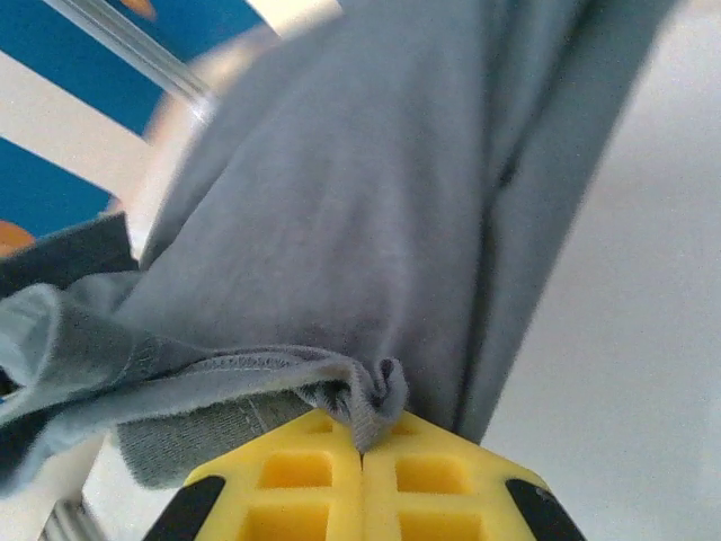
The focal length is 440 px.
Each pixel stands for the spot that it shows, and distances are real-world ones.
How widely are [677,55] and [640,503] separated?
13.28 inches

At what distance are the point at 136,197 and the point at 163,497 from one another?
18.70 inches

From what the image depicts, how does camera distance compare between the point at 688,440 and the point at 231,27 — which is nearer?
the point at 688,440

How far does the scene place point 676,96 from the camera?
341 millimetres

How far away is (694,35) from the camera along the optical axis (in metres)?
0.352

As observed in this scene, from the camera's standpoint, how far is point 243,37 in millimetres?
629

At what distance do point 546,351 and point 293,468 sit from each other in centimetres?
29.7

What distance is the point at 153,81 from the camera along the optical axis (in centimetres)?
75.5

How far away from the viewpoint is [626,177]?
34.1cm

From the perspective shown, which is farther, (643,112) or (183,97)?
(183,97)

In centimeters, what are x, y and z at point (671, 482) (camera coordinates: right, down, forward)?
(18.1, 12.3, 25.3)

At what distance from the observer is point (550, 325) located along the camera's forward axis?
33.3cm

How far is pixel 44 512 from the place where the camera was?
2.282 ft

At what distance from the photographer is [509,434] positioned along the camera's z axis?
0.319 meters

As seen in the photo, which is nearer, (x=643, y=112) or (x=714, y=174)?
(x=714, y=174)

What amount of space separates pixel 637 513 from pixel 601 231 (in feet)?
0.627

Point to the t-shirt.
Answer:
(338, 225)

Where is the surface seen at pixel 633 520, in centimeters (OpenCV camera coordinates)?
(16.1, 14.6, 25.7)
